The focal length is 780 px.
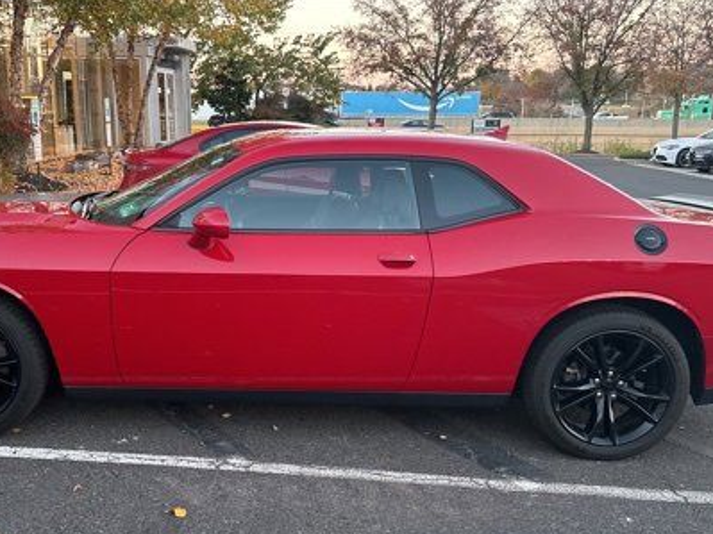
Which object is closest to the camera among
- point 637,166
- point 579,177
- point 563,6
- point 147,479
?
point 147,479

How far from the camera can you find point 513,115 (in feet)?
263

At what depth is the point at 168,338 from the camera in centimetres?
367

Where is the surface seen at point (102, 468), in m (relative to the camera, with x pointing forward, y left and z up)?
(3.54, 1.19, -0.95)

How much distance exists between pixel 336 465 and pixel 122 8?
9.54m

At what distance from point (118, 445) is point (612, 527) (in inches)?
91.1

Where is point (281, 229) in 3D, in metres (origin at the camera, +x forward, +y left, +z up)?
(3.77, 0.36, 0.18)

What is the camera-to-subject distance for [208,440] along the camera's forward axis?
3.94m

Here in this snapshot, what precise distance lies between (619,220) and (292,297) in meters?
1.64

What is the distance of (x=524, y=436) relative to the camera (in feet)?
14.1

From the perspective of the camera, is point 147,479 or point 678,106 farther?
point 678,106

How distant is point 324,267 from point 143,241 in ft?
2.85

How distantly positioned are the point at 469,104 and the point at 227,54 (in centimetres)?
4348

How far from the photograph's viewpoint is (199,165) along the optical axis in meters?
4.23

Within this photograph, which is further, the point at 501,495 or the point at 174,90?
the point at 174,90

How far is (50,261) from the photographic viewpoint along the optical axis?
142 inches

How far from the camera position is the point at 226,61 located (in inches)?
1342

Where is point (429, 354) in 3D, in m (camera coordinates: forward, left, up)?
(3.83, -0.35, -0.43)

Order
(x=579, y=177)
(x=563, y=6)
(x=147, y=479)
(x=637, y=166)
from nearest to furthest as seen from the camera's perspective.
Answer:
(x=147, y=479) → (x=579, y=177) → (x=637, y=166) → (x=563, y=6)

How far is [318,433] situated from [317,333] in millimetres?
704

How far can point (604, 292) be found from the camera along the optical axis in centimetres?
387

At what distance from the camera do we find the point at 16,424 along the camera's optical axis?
377 cm
